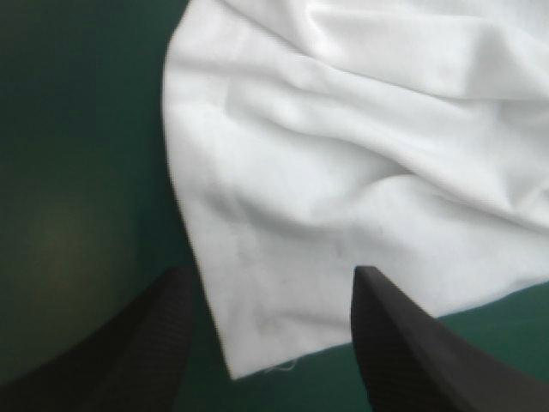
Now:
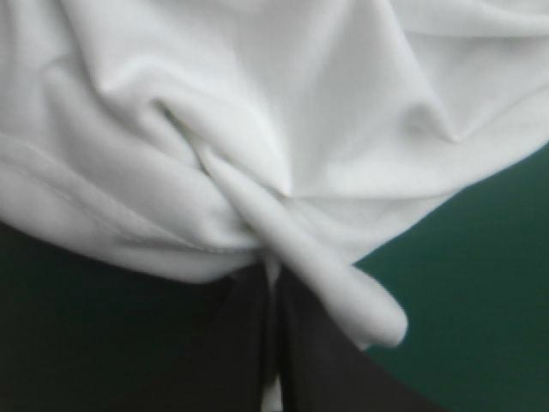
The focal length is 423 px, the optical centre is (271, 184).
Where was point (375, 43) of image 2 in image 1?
out of view
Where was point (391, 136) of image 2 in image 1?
out of view
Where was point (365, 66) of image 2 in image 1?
out of view
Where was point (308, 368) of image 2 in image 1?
on the gripper
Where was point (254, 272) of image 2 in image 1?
on the gripper
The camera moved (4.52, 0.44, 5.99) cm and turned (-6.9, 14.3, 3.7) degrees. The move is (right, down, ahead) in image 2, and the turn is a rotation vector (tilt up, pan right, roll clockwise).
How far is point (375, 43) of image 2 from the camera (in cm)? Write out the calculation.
Same point in image 1: out of view, so can't triangulate
Estimated depth ≈ 10.8 cm
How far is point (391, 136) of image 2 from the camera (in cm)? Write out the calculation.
Same point in image 1: out of view, so can't triangulate
Estimated depth ≈ 11.5 cm
